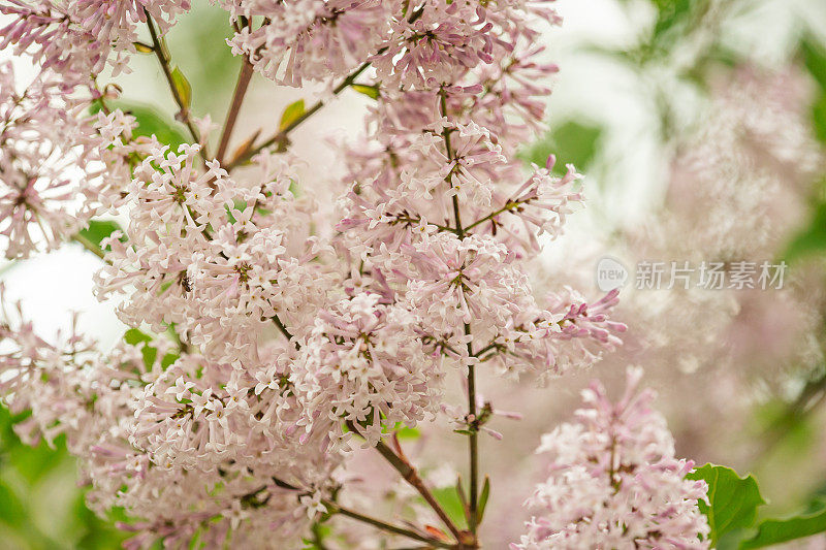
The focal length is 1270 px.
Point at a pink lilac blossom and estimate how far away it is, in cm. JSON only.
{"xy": [614, 480], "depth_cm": 34.4}
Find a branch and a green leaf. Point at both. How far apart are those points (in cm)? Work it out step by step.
Branch: pixel (470, 348), depth: about 36.8 cm
Green leaf: pixel (728, 499), depth: about 39.5 cm
Offset across the image: about 9.5 cm
Depth offset = 39.5 - 36.8 = 2.7 cm
Distance = sqrt(offset across the image^2 + depth offset^2) = sqrt(9.5^2 + 2.7^2) = 9.9 cm
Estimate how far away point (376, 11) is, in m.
0.333
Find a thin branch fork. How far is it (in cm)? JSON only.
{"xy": [372, 519], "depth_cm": 39.9}
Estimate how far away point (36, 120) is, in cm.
39.0
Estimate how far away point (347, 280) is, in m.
0.368
